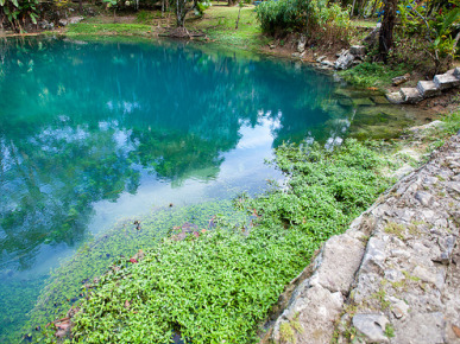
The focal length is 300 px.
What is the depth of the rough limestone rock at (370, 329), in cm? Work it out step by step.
Edge pixels: (351, 321), (389, 321)
Physical span ≈ 30.9 cm
Span in the image = 389 - 351 = 38 px
Depth = focal length · physical span / span in the image = 300 · 30.9 / 38 = 243.9 cm
